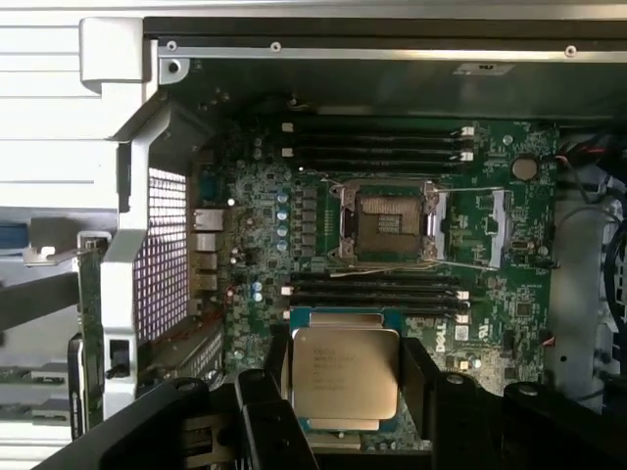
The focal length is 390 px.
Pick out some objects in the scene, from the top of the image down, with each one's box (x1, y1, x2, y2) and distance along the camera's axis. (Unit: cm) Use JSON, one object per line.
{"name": "green expansion card", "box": [192, 116, 558, 394], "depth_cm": 33.1}
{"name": "black memory slot", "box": [285, 119, 462, 141], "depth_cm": 33.0}
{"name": "black memory slot", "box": [288, 134, 472, 150], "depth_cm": 32.9}
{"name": "black memory slot", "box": [293, 146, 460, 163], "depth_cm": 33.3}
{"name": "black memory slot", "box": [290, 159, 462, 174], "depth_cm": 33.2}
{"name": "metal CPU socket", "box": [330, 179, 439, 267], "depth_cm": 33.7}
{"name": "black cable", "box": [603, 220, 627, 330], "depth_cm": 29.3}
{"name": "green expansion card", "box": [78, 237, 109, 431], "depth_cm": 29.4}
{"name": "black memory slot", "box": [290, 272, 460, 288], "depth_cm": 33.9}
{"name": "black memory slot", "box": [290, 281, 456, 299], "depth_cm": 33.8}
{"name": "black memory slot", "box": [289, 292, 462, 309], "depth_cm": 33.9}
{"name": "black memory slot", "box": [290, 298, 461, 317], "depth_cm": 33.7}
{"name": "metal CPU socket", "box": [292, 326, 400, 430], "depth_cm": 13.4}

